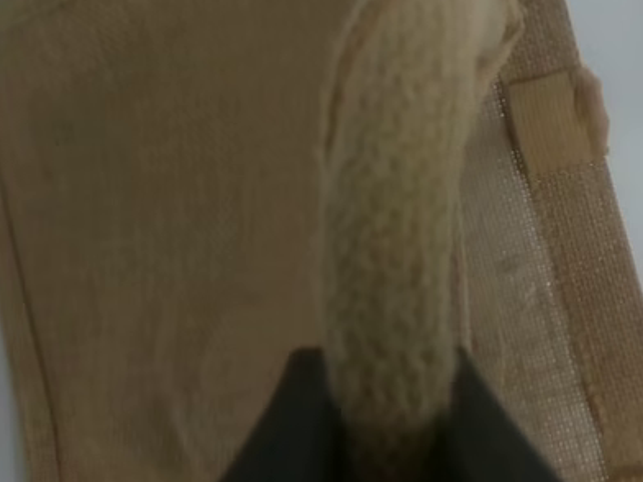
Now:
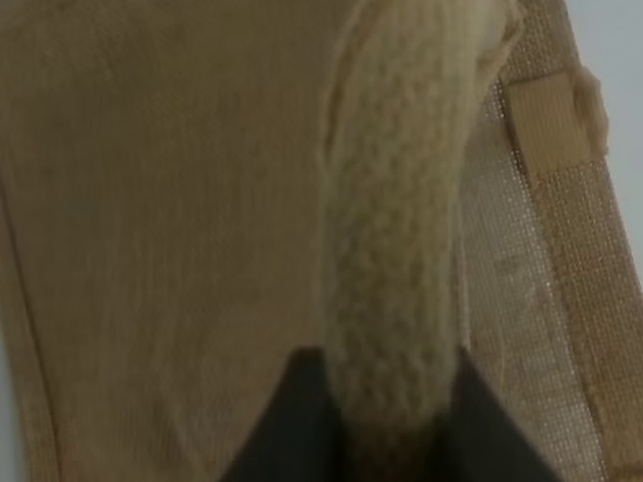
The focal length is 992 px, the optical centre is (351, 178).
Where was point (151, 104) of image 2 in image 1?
[151, 103]
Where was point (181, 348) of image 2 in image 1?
[181, 348]
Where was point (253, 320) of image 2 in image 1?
[253, 320]
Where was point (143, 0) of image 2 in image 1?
[143, 0]
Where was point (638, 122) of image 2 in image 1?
[640, 122]
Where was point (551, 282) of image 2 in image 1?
[552, 283]
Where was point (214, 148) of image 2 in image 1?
[214, 148]
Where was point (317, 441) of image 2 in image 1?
on the gripper
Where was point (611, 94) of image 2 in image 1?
[612, 94]
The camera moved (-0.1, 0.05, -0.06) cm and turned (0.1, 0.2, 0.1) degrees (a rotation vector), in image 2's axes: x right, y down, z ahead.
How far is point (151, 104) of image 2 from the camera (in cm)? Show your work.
Match in image 1: (151, 103)
Lens distortion: small
Without the rotation = (151, 103) rotated by (-0.1, -0.2, -0.1) degrees = (147, 105)
Shift in x = 147 − 151 = -4 px, too small to triangulate
Depth by eye ≈ 40.2 cm
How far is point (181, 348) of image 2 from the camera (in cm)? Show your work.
Match in image 1: (181, 348)
Lens distortion: small
Without the rotation = (181, 348) rotated by (-0.1, -0.2, -0.1) degrees = (178, 350)
Shift in x = 178 − 181 = -3 px, too small to triangulate
Depth by eye ≈ 39.1 cm
